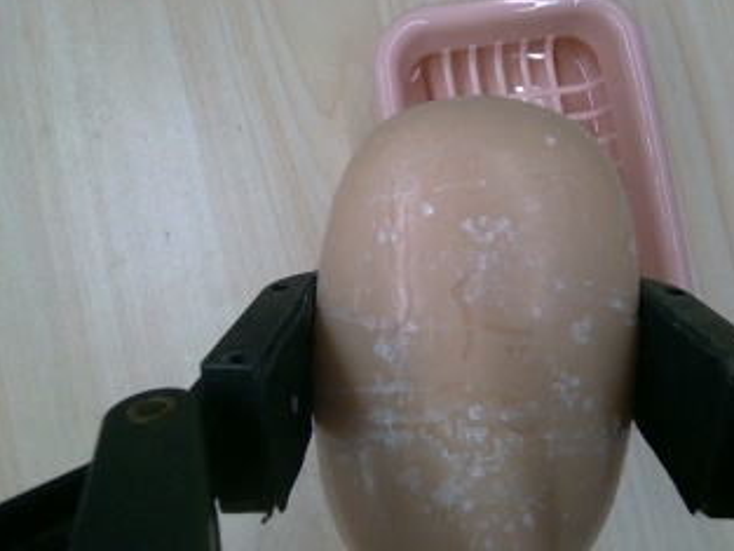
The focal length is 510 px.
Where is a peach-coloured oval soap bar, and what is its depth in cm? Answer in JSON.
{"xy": [477, 296], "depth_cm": 6.8}
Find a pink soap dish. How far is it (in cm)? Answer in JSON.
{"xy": [542, 48], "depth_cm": 16.4}
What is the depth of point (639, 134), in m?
0.16
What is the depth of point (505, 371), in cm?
6.9
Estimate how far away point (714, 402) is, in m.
0.07
